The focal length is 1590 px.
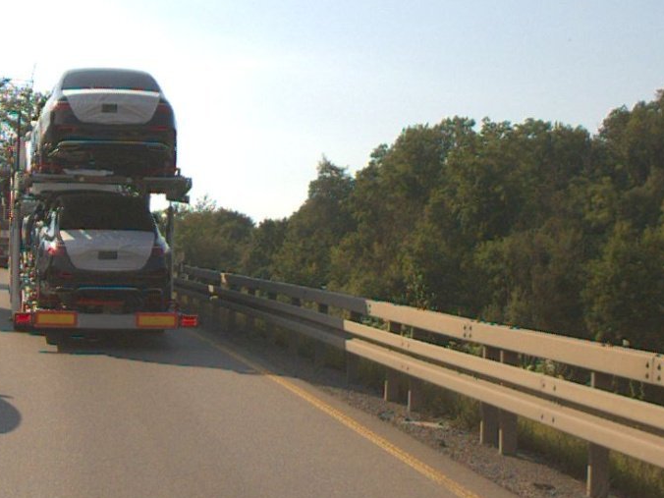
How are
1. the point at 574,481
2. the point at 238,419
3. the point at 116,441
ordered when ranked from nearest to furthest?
the point at 574,481 → the point at 116,441 → the point at 238,419

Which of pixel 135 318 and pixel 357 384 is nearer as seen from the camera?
pixel 357 384

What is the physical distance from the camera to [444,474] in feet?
35.2

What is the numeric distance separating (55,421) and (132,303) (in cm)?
955

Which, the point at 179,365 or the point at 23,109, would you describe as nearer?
the point at 179,365

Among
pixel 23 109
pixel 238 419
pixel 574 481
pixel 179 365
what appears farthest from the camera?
pixel 23 109

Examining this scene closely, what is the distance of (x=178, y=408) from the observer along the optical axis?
1426cm

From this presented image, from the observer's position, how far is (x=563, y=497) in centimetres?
1009

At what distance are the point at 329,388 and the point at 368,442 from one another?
441 centimetres

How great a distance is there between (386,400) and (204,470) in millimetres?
5593

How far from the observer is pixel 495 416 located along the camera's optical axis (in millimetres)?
13036

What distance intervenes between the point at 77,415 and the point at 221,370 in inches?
194

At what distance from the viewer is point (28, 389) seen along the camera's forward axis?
15662 mm

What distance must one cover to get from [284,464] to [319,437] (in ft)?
5.27

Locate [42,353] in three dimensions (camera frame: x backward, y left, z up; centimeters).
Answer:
(-2046, 376, -130)

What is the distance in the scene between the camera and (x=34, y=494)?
9276 mm

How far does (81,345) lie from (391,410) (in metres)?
7.57

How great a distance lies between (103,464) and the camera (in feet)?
34.7

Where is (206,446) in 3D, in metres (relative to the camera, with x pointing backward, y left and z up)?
(-11.77, 0.92, -1.39)

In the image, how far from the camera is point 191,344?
70.3 ft

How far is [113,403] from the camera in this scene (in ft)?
47.4

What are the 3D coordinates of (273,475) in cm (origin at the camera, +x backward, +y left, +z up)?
(-1030, 38, -139)

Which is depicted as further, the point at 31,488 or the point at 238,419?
the point at 238,419
